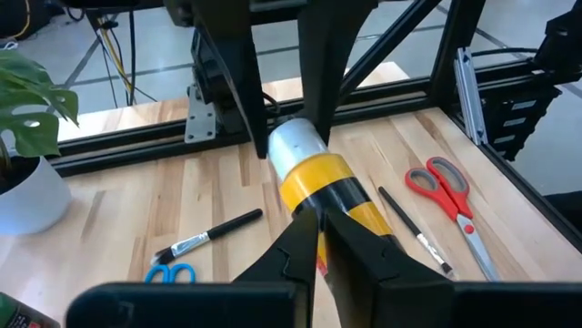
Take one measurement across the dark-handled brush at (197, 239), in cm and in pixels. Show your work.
Real span ≈ 14.4 cm
Edges: (150, 263), (259, 209)
Span in pixels = sqrt((259 - 150)^2 + (263 - 209)^2) = 122 px
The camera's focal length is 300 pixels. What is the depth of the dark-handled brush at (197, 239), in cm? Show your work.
Distance from the camera = focal length * real span / span in pixels = 300 * 14.4 / 122 = 35.4 cm
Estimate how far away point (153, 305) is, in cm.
3.5
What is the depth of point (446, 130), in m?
0.48
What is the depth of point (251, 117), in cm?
13.1
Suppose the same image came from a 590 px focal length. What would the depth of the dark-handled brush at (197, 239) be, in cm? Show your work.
Distance from the camera = focal length * real span / span in pixels = 590 * 14.4 / 122 = 69.6 cm
